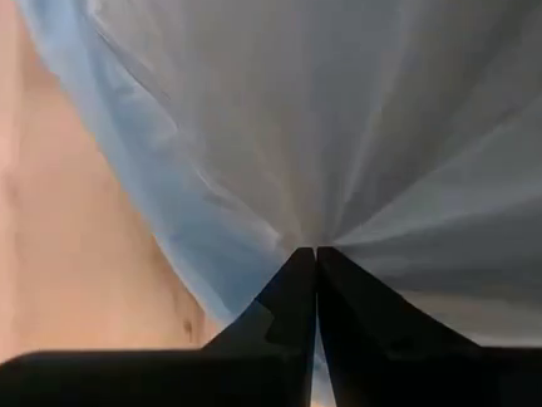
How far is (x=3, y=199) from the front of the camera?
225 mm

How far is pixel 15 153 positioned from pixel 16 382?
0.24 metres

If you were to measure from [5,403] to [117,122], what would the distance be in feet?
0.68

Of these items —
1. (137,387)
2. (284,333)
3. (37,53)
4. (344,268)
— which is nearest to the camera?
(137,387)

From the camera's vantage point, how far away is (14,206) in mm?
224

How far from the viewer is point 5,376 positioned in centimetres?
3.4

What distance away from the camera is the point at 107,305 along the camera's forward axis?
0.22 meters

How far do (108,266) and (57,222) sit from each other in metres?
0.04

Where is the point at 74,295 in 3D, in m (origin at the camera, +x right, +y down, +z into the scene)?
(-0.104, 0.049, 0.217)

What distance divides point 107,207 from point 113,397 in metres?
0.22

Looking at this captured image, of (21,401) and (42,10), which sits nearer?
(21,401)

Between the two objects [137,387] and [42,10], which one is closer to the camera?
[137,387]

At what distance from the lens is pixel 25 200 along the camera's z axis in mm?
227

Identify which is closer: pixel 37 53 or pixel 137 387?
pixel 137 387

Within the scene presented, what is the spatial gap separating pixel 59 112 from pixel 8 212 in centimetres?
6.6

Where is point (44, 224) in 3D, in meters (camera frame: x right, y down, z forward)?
(-0.124, 0.011, 0.225)

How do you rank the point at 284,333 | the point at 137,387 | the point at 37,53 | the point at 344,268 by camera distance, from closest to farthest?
the point at 137,387 → the point at 284,333 → the point at 344,268 → the point at 37,53

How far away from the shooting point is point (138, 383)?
33mm

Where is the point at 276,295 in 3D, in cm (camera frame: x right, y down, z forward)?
(0.1, 1.7, 7.5)

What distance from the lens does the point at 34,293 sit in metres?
0.21

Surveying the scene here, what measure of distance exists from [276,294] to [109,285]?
0.17m

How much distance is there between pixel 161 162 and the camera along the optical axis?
0.20 meters

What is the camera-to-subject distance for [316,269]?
0.296ft
